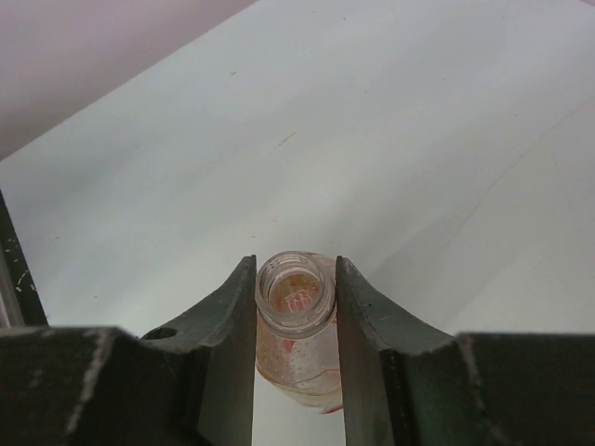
Operator: Who is nearer to the camera, pixel x=17, y=193 or pixel x=32, y=120?
Robot: pixel x=17, y=193
Operator: Identify whichever of pixel x=305, y=357 and pixel x=253, y=69 lies farther from the camera.
Robot: pixel x=253, y=69
Operator: what's the real distance pixel x=17, y=193 to pixel x=319, y=101
Robot: 39.2 centimetres
Operator: Are the camera and pixel x=188, y=139 separated by more than 110 centimetres?
Robot: nope
